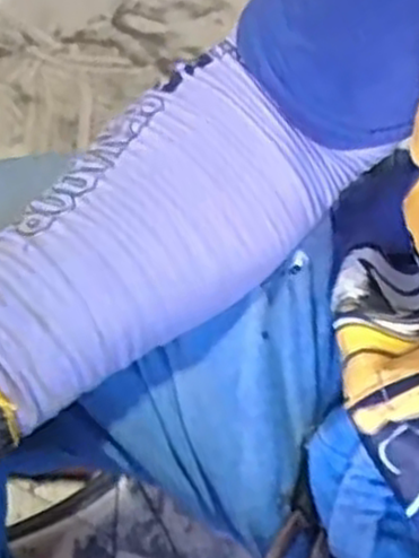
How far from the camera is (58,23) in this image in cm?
130.3

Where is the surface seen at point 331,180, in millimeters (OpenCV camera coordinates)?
(56, -46, 404)

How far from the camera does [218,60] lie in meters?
0.382

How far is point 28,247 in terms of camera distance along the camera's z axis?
326 millimetres

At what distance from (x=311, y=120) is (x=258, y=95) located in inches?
1.18

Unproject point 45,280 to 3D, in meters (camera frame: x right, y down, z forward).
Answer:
(-0.064, 0.001, 0.321)

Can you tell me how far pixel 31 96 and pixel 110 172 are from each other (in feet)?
3.017

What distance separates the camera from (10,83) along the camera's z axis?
1.227 meters

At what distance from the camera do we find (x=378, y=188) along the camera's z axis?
16.98 inches

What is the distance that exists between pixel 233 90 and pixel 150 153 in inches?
1.94

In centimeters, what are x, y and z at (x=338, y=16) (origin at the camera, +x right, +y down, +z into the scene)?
(4.6, -9.5, 31.6)

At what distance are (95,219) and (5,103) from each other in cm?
92.9

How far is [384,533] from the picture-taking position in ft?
1.211

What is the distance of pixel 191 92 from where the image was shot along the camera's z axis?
1.224 feet

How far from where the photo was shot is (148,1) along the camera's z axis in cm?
137.3

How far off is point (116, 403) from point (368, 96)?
17.4 cm

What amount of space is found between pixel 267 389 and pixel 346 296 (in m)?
0.060

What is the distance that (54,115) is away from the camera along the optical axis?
1204mm
